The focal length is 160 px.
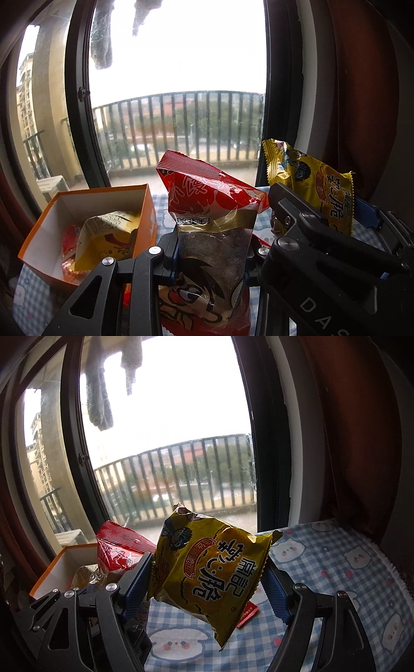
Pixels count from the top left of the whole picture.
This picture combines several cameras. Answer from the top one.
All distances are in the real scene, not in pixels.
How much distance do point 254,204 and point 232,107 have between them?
0.522 m

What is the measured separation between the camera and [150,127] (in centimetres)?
53.1

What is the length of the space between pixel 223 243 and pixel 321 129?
563mm

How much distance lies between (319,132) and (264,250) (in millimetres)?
546

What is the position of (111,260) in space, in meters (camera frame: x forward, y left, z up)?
(0.063, 0.050, -0.041)

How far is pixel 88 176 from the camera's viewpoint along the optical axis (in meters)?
0.502

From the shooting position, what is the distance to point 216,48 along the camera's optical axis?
0.406m

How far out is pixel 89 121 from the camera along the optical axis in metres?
0.443

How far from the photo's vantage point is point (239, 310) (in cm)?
6.9

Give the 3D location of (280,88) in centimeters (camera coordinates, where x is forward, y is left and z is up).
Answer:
(45.8, -25.6, 32.6)

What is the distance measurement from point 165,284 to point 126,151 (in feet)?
1.981

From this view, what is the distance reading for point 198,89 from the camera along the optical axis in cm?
48.3

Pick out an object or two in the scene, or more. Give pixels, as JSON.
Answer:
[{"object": "box", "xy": [108, 237]}]

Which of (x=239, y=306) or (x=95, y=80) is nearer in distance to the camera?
(x=239, y=306)

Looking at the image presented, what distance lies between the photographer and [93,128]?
0.473 meters

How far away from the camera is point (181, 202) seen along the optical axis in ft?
0.343

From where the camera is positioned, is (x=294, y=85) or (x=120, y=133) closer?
(x=294, y=85)

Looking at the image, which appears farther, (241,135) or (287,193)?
(241,135)
